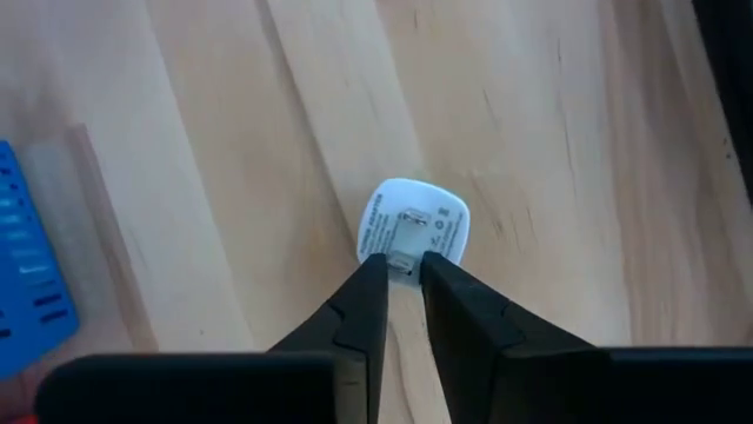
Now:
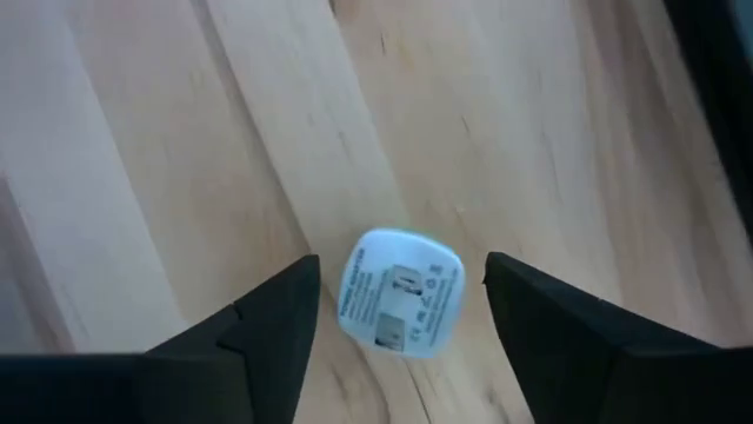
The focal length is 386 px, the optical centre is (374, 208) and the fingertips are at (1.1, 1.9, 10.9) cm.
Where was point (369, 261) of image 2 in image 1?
[386, 205]
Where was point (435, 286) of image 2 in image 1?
[443, 227]
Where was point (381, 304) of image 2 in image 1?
[396, 242]
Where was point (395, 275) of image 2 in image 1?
[409, 216]
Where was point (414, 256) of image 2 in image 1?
[426, 200]
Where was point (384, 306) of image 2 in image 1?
[398, 244]
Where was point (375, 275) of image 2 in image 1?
[391, 216]
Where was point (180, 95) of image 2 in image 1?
[233, 59]
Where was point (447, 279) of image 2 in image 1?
[454, 222]
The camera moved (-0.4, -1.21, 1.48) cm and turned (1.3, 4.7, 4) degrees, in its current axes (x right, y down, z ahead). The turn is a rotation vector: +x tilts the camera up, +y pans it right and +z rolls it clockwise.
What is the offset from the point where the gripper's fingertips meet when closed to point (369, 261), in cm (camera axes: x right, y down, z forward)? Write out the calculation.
In image 1: (386, 205)
Lens distortion: small
Corrected for the turn = (386, 205) rotated by (-1.3, -4.7, -4) degrees = (354, 214)
Shift in y = 214 - 261 = -47 px
Pixels from centre = 214 - 208 = 6 px
Depth = (focal length * move down - pixels from centre * move ahead) / shift = (386 * (-1.21) - 6 * 1.48) / (-47) = (-467.06 - 8.88) / (-47) = -475.94 / (-47) = 10.1 cm
Right of the camera = (x - centre x) * depth / focal length = (369 - 374) * 10.1 / 386 = -0.1 cm
Down from the camera = (y - centre y) * depth / focal length = (261 - 208) * 10.1 / 386 = 1.4 cm
From the fingertips = (right, down, depth) - fingertips = (-0.1, 1.4, 10.1) - (1.1, 1.9, 10.9) = (-1.2, -0.5, -0.8) cm
Between the fingers? yes
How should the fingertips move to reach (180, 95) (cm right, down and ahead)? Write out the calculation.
In image 1: (233, 59)
Lens distortion: small
Corrected for the turn = (233, 59) rotated by (-1.3, -4.7, -4) degrees = (187, 75)
Shift in y = 75 - 95 = -20 px
Pixels from centre = 75 - 208 = -133 px
Depth = (focal length * move down - pixels from centre * move ahead) / shift = (386 * (-1.21) - (-133) * 1.48) / (-20) = (-467.06 - (-196.84)) / (-20) = -270.22 / (-20) = 13.5 cm
Right of the camera = (x - centre x) * depth / focal length = (180 - 374) * 13.5 / 386 = -6.8 cm
Down from the camera = (y - centre y) * depth / focal length = (95 - 208) * 13.5 / 386 = -4.0 cm
From the fingertips = (right, down, depth) - fingertips = (-6.8, -4.0, 13.5) - (1.1, 1.9, 10.9) = (-7.9, -5.9, 2.6) cm
Between the fingers? no
